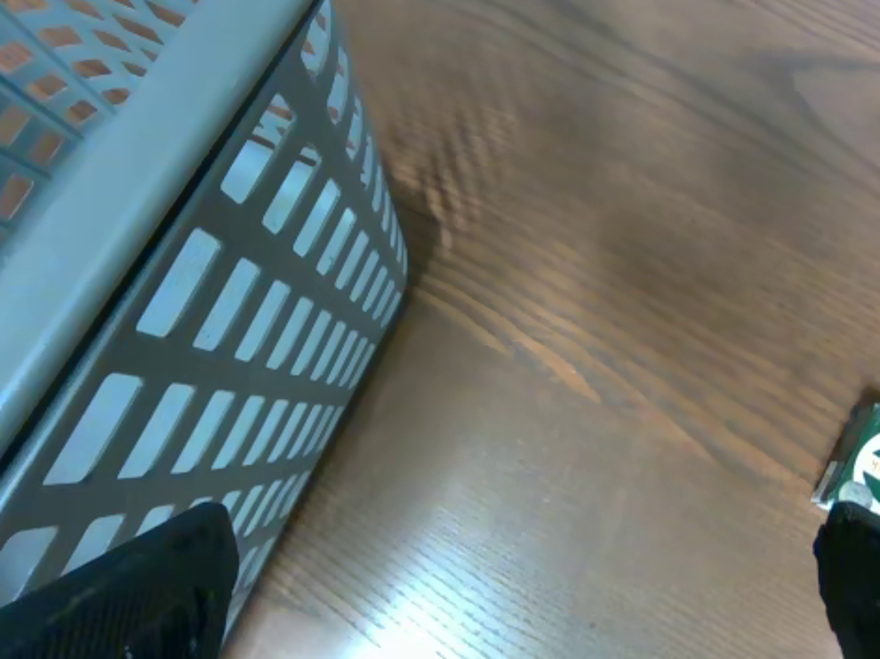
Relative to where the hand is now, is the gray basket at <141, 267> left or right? Left.
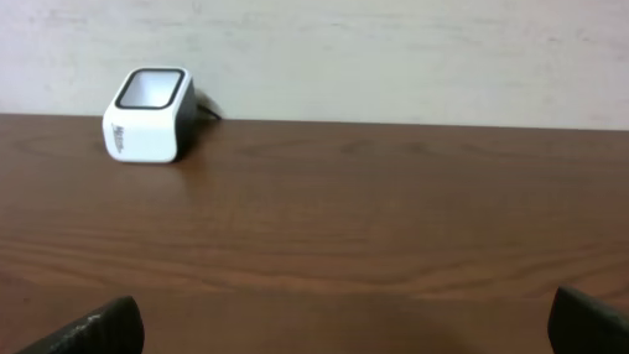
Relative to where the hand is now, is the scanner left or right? Left.
